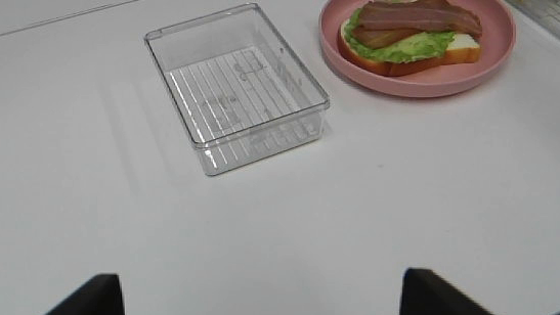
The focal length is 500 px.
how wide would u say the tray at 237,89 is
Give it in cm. approx. 13.6 centimetres
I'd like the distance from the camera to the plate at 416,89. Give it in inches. approx. 19.8 inches
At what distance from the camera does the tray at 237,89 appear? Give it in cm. approx. 55.2 centimetres
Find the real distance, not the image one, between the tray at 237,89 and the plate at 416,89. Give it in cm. approx. 18.7 centimetres
